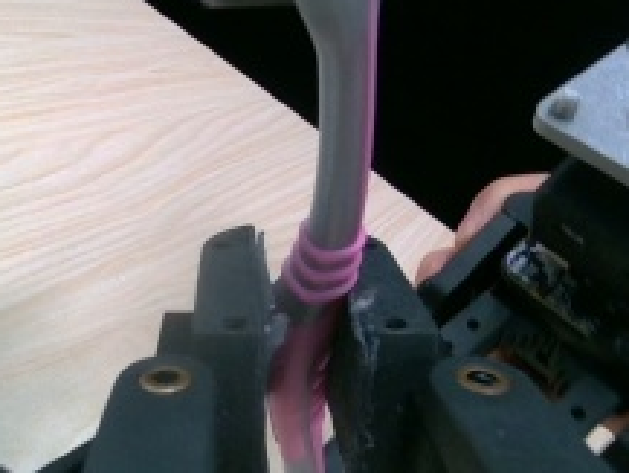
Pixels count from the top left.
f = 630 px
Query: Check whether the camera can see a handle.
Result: yes
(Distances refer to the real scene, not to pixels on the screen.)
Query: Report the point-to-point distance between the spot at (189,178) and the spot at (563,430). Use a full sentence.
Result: The segment joining the spot at (189,178) and the spot at (563,430) has a length of 34.1 centimeters.
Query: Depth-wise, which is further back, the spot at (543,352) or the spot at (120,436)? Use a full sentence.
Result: In terms of distance to the camera, between the spot at (543,352) and the spot at (120,436) the larger belongs to the spot at (543,352).
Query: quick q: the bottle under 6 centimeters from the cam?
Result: I don't see any bottle in this image.
